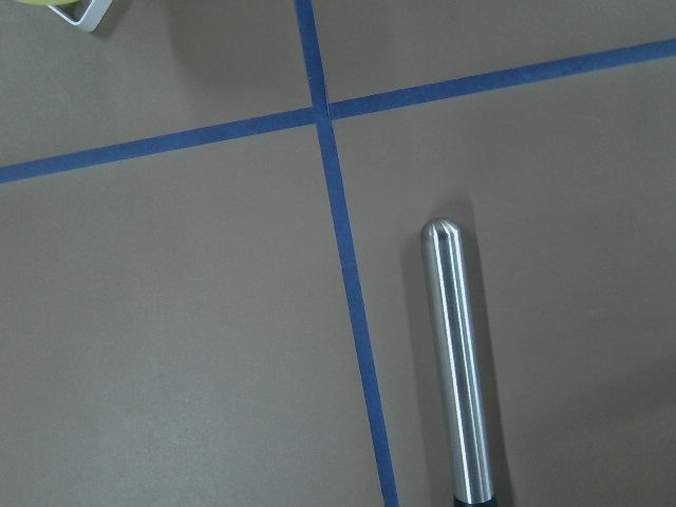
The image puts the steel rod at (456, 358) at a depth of 29.1 centimeters.
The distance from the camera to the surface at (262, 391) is 31.7 centimeters.
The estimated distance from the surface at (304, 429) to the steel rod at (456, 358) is 10.9 centimeters.
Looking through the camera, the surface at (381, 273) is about 30.2 centimeters away.
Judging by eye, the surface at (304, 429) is 31.9 centimeters from the camera.
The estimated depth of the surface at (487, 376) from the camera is 30.7 centimeters.
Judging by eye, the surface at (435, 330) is 29.3 centimeters from the camera.
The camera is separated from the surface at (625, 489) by 31.3 centimeters.
